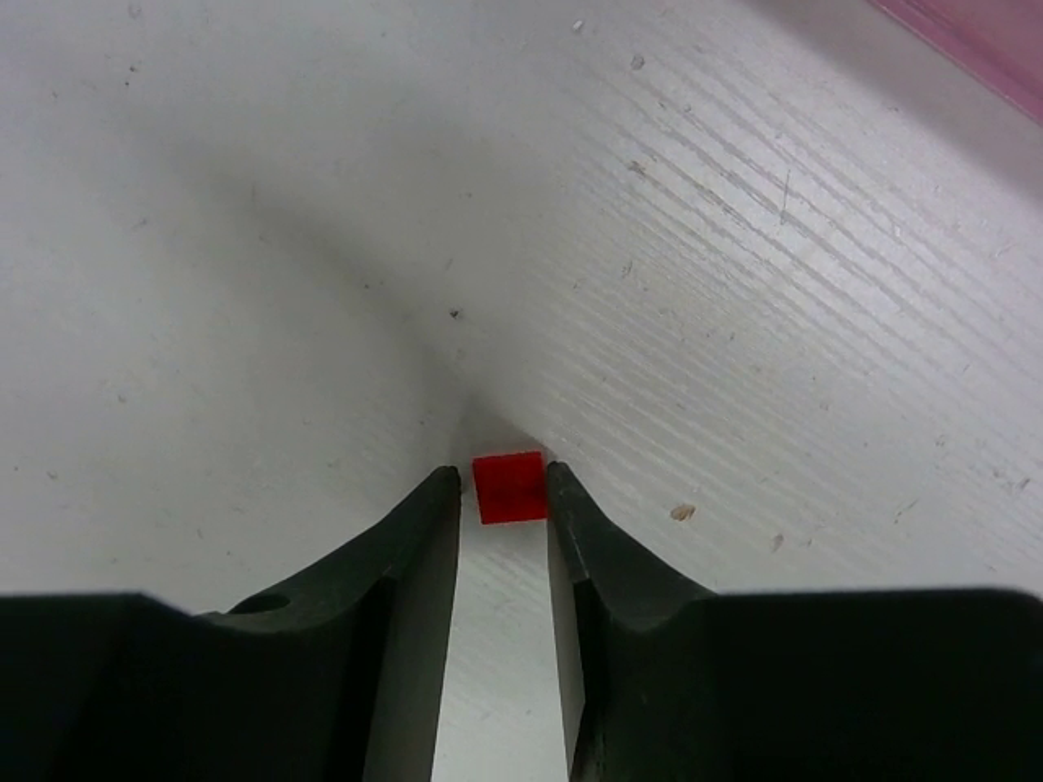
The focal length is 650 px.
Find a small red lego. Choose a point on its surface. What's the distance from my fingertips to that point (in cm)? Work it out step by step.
Where the fingertips would meet: at (502, 479), depth ~ 14.9 cm
Small red lego: at (509, 479), depth ~ 15.1 cm
Ahead = object depth - fingertip depth = 15.1 - 14.9 = 0.2 cm
Right of the fingertips ~ 0.2 cm
Down from the fingertips ~ 0.0 cm
Distance = sqrt(ahead**2 + right**2 + down**2) = sqrt(0.2**2 + 0.2**2 + 0.0**2) = 0.3 cm
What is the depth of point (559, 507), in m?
0.11
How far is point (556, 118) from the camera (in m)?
0.13
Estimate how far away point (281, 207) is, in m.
0.14
